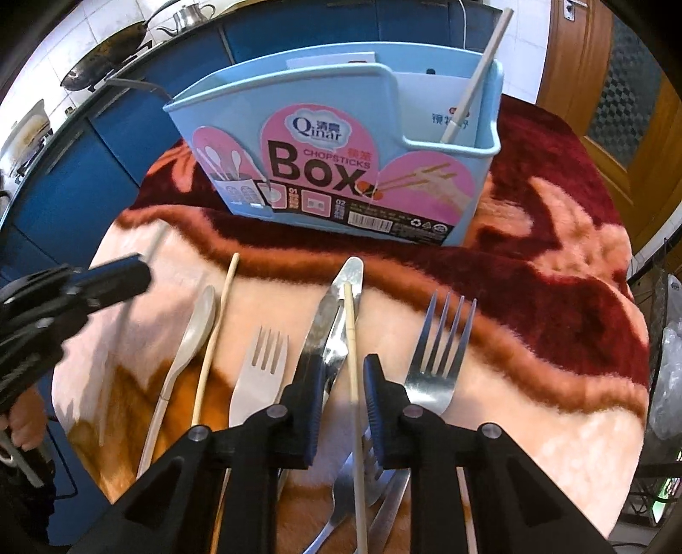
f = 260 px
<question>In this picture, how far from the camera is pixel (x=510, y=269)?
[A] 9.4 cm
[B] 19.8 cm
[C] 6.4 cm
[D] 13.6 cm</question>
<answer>[D] 13.6 cm</answer>
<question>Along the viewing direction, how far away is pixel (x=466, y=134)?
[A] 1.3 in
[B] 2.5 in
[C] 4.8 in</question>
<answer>[C] 4.8 in</answer>
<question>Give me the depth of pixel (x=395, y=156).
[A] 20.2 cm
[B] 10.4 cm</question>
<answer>[B] 10.4 cm</answer>
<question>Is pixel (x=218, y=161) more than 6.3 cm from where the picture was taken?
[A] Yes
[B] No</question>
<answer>[A] Yes</answer>
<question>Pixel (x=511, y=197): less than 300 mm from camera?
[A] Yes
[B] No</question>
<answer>[A] Yes</answer>
